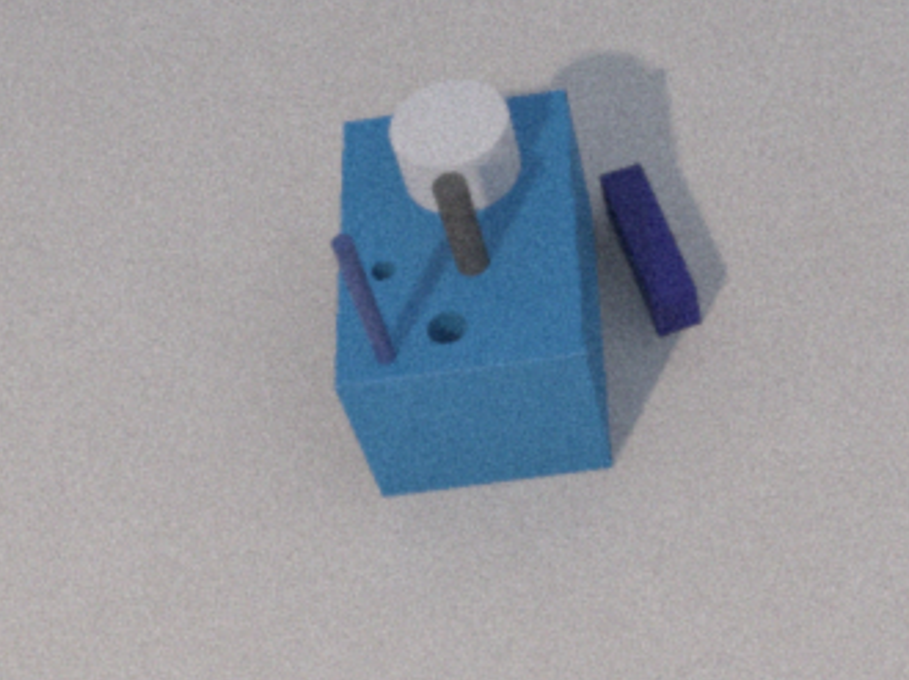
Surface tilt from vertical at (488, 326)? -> 90°
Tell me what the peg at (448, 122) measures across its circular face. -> 39mm
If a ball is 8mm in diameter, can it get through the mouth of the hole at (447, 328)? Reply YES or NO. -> YES
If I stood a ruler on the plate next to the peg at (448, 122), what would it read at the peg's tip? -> 23mm
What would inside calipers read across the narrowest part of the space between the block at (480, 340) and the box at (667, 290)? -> 5mm
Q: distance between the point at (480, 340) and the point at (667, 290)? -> 82mm
